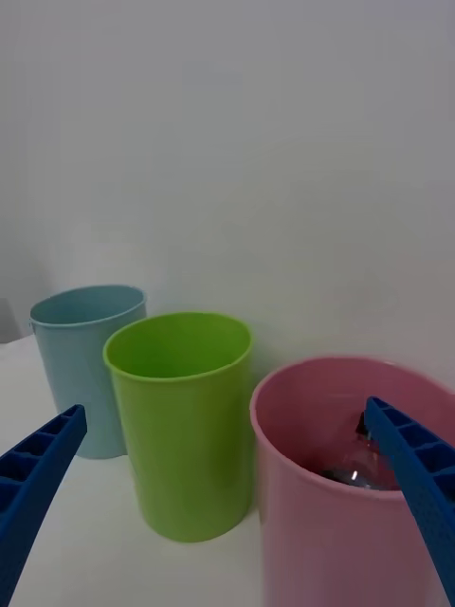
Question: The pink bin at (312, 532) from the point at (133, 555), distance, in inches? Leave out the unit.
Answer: 10.4

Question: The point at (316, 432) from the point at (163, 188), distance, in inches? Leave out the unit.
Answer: 15.4

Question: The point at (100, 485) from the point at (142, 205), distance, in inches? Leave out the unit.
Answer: 16.5

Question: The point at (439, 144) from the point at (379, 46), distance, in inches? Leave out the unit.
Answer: 3.8

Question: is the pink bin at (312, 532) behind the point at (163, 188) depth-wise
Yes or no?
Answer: No

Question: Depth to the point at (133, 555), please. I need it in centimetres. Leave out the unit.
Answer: 41.3

